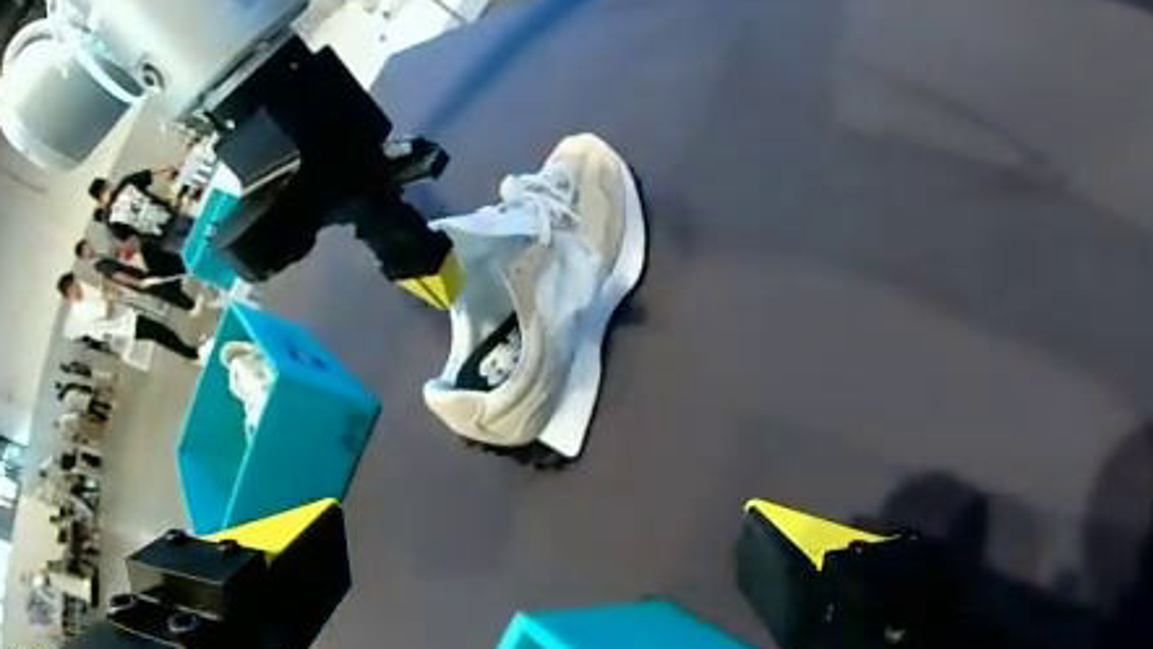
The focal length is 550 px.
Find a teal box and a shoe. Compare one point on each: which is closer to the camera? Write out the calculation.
Teal box: at (199, 269), depth ≈ 146.8 cm
Shoe: at (554, 256), depth ≈ 39.9 cm
Comparison: 39.9 < 146.8
Answer: shoe
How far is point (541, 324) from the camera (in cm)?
38.9
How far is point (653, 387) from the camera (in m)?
0.40
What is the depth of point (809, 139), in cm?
38.6
